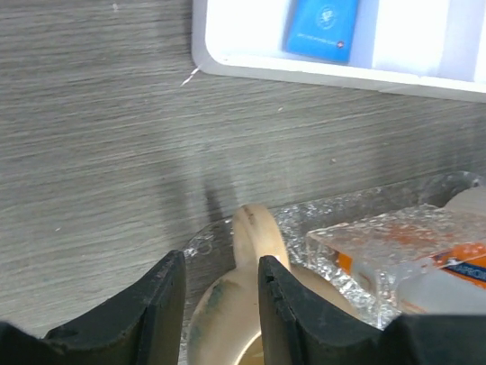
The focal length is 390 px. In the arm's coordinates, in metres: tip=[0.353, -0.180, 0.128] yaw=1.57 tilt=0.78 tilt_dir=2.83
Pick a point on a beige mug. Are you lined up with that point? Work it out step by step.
Beige mug: pixel (225, 351)
Spot straight below the gripper: (173, 219)
Offset right in the picture: about 0.010 m
Offset up in the picture: about -0.052 m
Picture right, in the arm's axes = (cos(yaw), sin(yaw)) = (cos(1.57), sin(1.57)) = (0.001, 1.000)
Picture up, in the arm's axes = (-sin(yaw), cos(yaw)) = (-1.000, 0.001)
Move = offset right * picture right + offset up * picture up = 0.010 * (0.001, 1.000) + (-0.052) * (-1.000, 0.001) = (0.052, 0.010) m
Goal = tip + move = (0.353, -0.180) + (0.052, 0.010) = (0.405, -0.170) m
Distance to move = sqrt(0.052^2 + 0.010^2) = 0.053 m
Lined up (within 0.02 m)? 0.053 >= 0.02, so no
